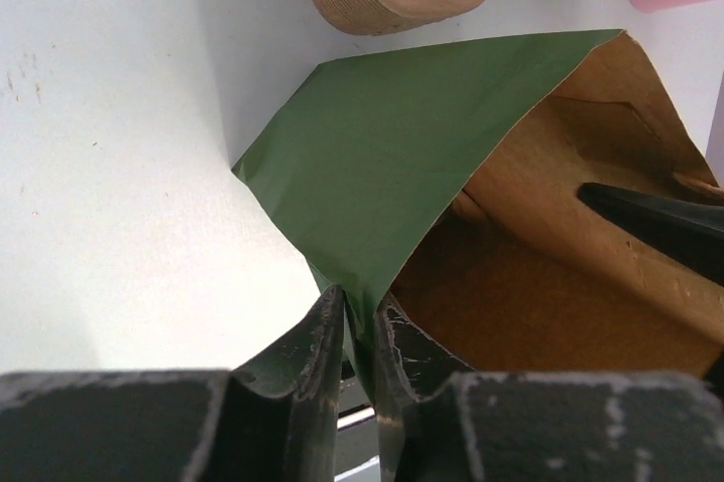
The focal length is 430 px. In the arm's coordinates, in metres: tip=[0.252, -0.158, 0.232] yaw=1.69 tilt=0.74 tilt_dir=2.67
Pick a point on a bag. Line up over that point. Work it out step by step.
Bag: pixel (419, 163)
Going straight down, the gripper lands at: (230, 194)
Error right in the picture ≈ 0.027 m
Error up in the picture ≈ 0.043 m
Picture right, in the arm's axes = (cos(yaw), sin(yaw)) = (cos(1.69), sin(1.69)) = (-0.119, 0.993)
Picture up, in the arm's axes = (-sin(yaw), cos(yaw)) = (-0.993, -0.119)
Move = error right × picture right + error up × picture up = 0.027 × (-0.119, 0.993) + 0.043 × (-0.993, -0.119) = (-0.046, 0.022) m
Goal = tip + move = (0.252, -0.158) + (-0.046, 0.022) = (0.206, -0.136) m
Distance to move = √((-0.046)² + 0.022²) = 0.051 m
Lined up before moving (within 0.02 m)? 0.051 ≥ 0.02, so no
